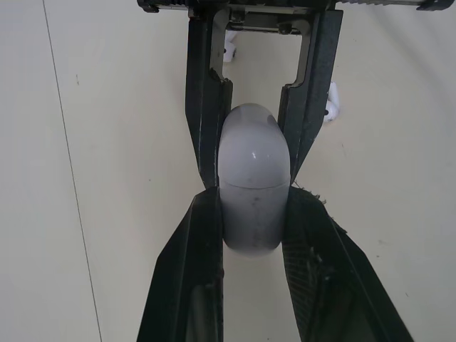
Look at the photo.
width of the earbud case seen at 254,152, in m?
0.021 m or so.

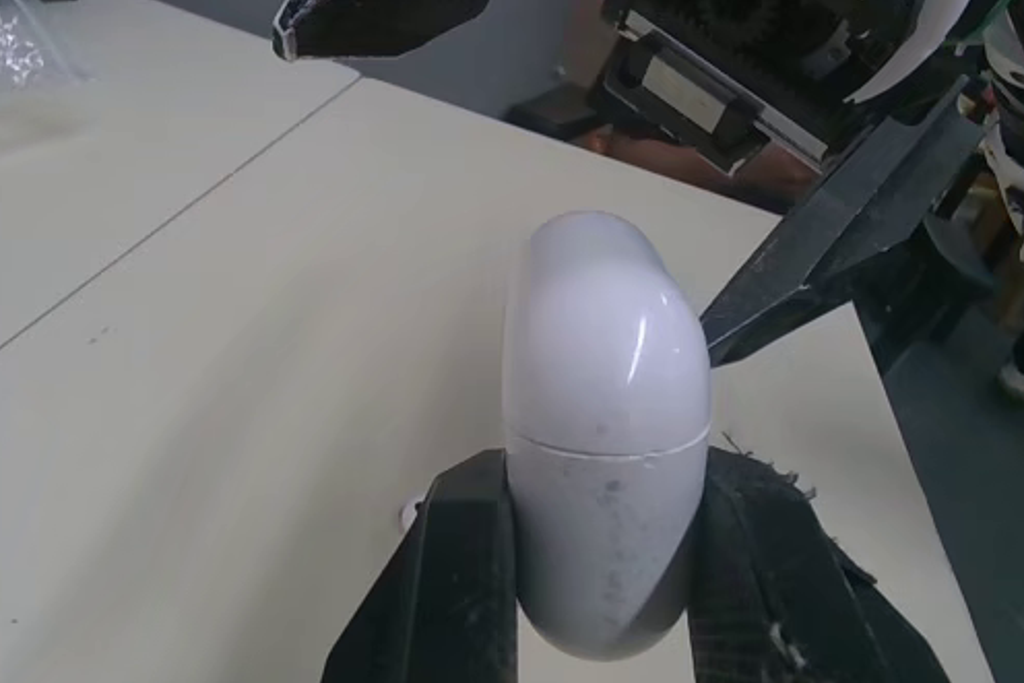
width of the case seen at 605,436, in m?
0.020 m or so.

